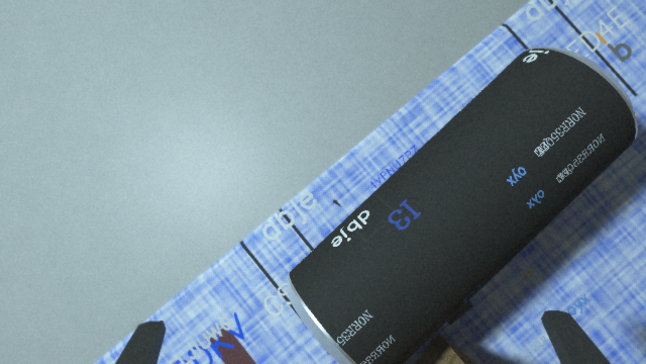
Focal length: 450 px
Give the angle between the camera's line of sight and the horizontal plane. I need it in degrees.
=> 86°
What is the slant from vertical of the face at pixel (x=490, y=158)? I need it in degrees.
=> 71°
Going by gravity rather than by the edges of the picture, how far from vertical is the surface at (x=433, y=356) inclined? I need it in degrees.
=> 0°
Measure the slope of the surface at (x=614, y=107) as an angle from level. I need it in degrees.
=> 15°
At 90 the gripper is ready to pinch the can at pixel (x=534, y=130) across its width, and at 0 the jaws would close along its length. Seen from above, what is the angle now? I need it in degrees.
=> 42°
